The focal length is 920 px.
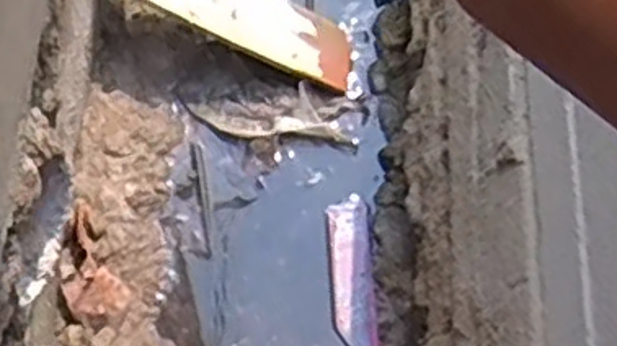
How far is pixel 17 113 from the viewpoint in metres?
0.561

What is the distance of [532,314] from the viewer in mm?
578

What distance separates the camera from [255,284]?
0.933 m

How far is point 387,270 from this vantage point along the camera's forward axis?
0.932 m

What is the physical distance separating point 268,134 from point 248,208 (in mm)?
82

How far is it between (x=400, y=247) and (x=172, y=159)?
0.253 meters

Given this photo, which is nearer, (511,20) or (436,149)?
(511,20)

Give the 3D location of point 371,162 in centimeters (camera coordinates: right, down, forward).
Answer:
(6.6, -1.1, 97.4)

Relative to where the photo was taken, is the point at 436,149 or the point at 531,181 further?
the point at 436,149

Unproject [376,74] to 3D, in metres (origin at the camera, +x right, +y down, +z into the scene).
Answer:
(0.075, -0.109, 1.018)

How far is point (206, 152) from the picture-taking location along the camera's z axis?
973mm

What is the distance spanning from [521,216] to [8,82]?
1.096 ft

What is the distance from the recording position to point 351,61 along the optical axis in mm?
1034

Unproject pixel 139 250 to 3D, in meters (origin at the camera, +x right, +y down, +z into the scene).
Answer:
(-0.169, 0.077, 0.922)

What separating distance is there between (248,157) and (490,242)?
38.0 cm

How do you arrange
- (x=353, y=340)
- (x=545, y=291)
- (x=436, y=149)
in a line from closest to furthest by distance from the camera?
1. (x=545, y=291)
2. (x=436, y=149)
3. (x=353, y=340)

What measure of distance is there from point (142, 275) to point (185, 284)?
4.3cm

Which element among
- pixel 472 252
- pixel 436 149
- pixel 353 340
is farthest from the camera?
pixel 353 340

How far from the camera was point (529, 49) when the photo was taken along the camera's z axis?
0.320 meters

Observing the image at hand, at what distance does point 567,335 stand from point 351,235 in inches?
16.92

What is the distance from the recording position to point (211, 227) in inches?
37.38

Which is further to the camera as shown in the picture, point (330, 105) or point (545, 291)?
point (330, 105)

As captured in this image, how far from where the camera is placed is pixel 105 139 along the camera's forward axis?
94.4 centimetres
